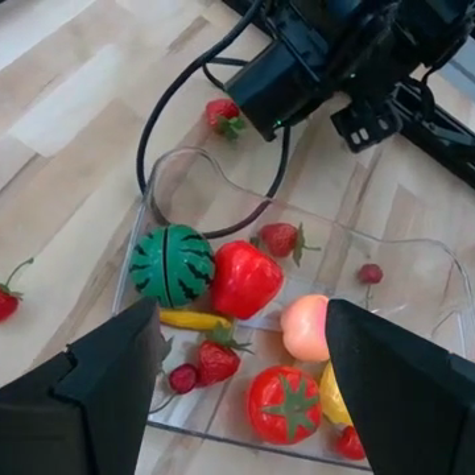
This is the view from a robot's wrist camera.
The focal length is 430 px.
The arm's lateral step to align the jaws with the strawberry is 56mm to the right.
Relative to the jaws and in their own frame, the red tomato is 44mm to the right, 146mm down and 137mm forward.
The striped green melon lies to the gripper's left.
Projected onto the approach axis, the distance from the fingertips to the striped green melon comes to 170mm.
